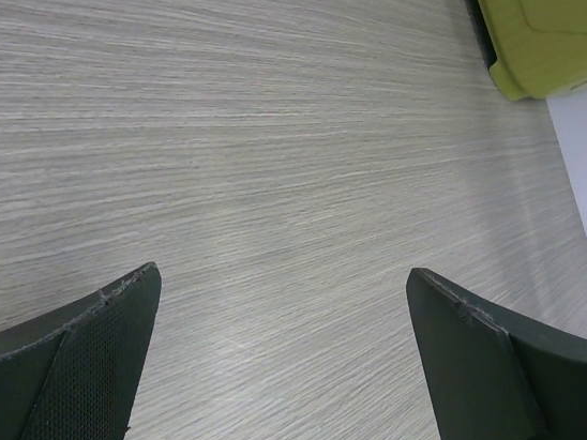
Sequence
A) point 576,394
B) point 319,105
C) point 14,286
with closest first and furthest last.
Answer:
point 576,394, point 14,286, point 319,105

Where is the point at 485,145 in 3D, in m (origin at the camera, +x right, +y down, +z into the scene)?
(0.230, -0.090, 0.500)

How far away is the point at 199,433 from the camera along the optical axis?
0.734 ft

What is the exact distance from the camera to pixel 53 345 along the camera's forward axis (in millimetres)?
81

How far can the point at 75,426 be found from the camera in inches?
3.51

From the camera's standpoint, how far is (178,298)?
23.3 cm

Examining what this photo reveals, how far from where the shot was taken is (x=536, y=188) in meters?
0.56

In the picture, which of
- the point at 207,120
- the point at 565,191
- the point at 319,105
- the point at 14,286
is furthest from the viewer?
the point at 565,191

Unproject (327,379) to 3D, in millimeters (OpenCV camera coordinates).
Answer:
(23, 108, 283)

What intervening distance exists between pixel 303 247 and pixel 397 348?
4.65 inches

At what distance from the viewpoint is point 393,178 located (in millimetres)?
376

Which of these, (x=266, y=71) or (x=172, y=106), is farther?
(x=266, y=71)

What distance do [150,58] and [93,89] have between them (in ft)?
0.14

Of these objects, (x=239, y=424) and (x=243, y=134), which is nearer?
(x=239, y=424)

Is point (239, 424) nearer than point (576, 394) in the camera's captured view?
No

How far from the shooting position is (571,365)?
0.06m

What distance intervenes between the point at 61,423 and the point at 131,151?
17.6 centimetres

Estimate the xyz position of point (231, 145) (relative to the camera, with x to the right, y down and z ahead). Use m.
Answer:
(-0.040, -0.049, 0.276)

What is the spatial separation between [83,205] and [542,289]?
52.0 cm

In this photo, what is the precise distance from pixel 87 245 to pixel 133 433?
0.313 feet

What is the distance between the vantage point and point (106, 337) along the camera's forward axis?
10.4cm

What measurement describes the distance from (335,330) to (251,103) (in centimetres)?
17.0

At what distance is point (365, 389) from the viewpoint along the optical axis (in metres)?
0.30
